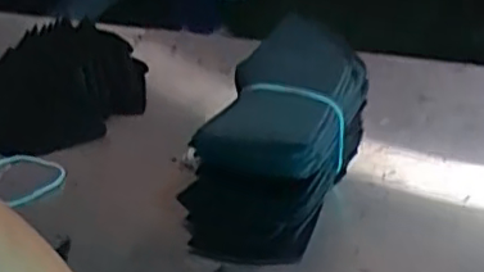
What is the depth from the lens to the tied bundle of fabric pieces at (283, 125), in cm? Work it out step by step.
Edges: (334, 32), (213, 260)
True size across the line of sight ~ 16.4 cm
Size in pixels = sqrt((334 - 213)**2 + (260 - 32)**2) = 258 px
Focal length ~ 760 px
Depth = focal length * true size / size in pixels = 760 * 16.4 / 258 = 48.3 cm
